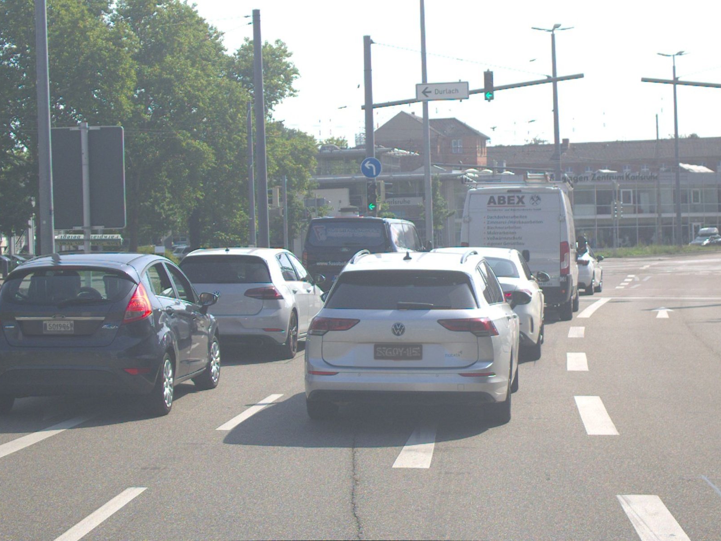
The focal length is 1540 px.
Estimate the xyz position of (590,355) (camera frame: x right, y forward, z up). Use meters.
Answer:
(3.05, 20.49, -1.12)

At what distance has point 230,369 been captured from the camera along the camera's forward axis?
1851 cm

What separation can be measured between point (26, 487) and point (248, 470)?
1.56m

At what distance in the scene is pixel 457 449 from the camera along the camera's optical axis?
38.1 feet

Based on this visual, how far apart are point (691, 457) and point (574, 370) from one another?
23.7ft

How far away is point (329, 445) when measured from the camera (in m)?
11.8

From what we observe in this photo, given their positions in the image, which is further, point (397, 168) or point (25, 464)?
point (397, 168)

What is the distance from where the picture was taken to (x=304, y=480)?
10.0 metres

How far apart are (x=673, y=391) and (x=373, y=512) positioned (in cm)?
776

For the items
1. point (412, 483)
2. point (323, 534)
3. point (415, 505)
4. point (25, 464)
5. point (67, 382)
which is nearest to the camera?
point (323, 534)

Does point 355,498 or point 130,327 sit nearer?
point 355,498

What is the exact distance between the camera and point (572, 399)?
1499 centimetres

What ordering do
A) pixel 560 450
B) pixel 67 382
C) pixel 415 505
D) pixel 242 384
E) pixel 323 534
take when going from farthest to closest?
pixel 242 384 > pixel 67 382 > pixel 560 450 > pixel 415 505 > pixel 323 534

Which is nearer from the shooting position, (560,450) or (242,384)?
(560,450)

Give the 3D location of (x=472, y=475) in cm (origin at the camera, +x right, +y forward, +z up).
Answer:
(74, 1024, -135)

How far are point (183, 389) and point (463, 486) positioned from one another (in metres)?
4.46

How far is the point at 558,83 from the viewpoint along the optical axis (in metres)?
43.8

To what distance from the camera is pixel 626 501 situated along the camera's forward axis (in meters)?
9.19

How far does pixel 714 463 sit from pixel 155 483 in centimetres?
393

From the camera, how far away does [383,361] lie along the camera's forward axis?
39.6ft

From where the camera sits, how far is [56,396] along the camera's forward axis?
543 inches

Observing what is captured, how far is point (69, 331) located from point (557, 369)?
7.05 metres

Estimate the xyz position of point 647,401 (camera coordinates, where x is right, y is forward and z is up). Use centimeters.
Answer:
(279, 1503, -126)
